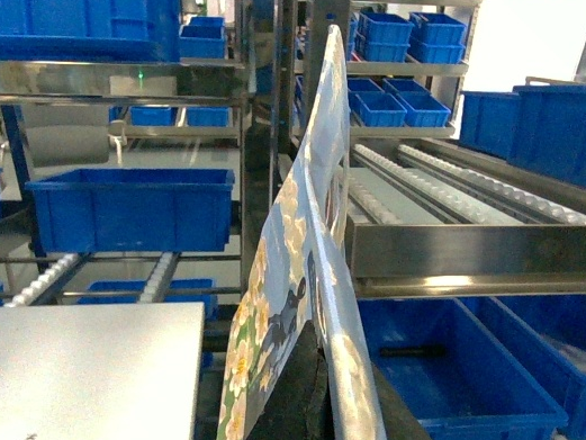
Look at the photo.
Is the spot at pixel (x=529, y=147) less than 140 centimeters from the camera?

yep

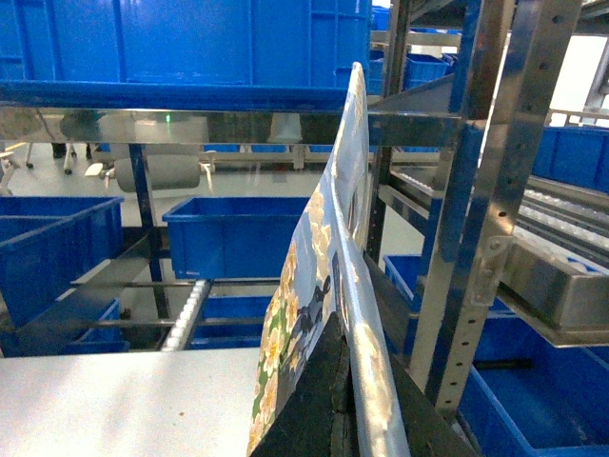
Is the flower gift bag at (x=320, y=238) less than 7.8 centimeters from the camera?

nope

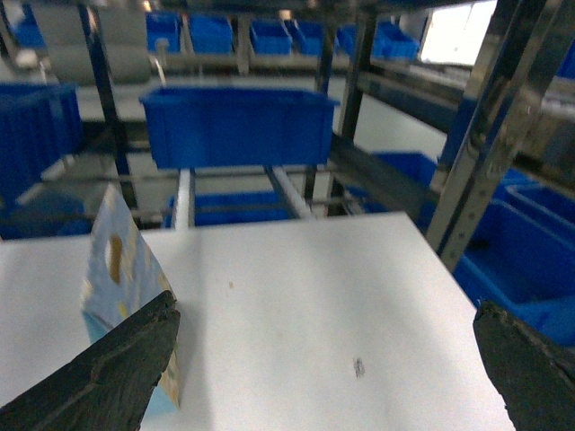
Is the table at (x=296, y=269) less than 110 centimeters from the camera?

yep

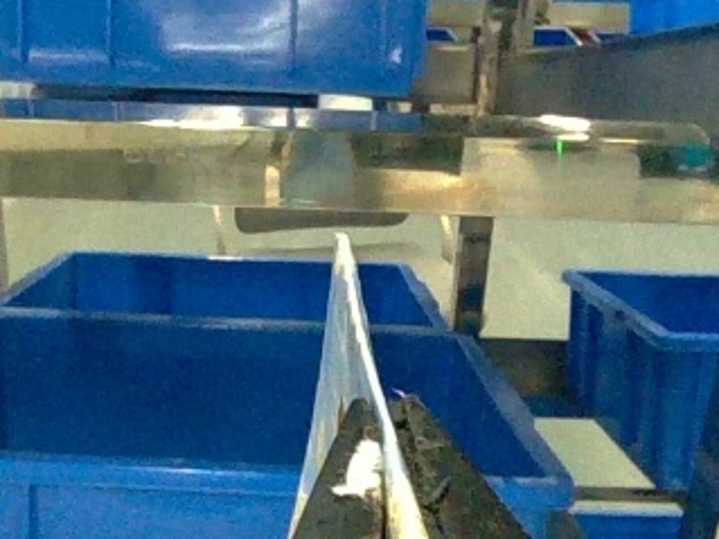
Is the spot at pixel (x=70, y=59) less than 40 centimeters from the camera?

nope

